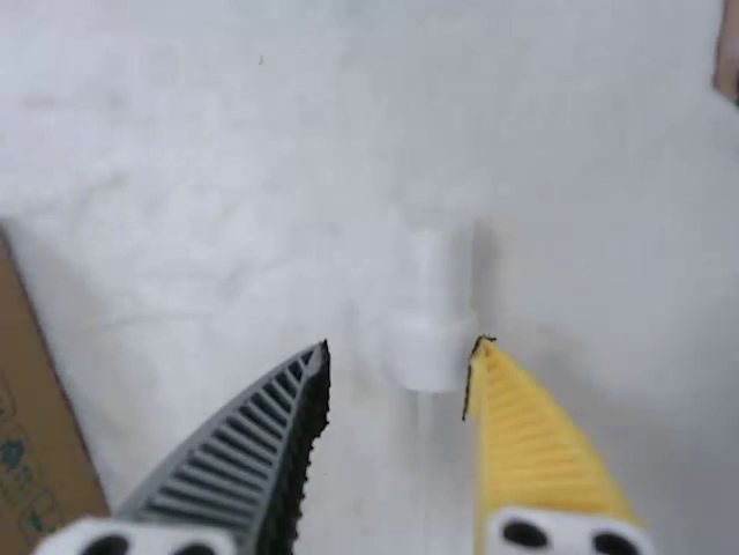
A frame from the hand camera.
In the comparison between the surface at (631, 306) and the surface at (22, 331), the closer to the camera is the surface at (631, 306).
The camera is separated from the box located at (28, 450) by 15.2 cm.
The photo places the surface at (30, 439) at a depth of 15.4 cm.
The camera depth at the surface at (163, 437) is 17.3 cm.
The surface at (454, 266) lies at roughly 13.0 cm from the camera.
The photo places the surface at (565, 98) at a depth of 12.5 cm.
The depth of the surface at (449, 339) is 13.0 cm.
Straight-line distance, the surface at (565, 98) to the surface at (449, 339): 6.4 cm.
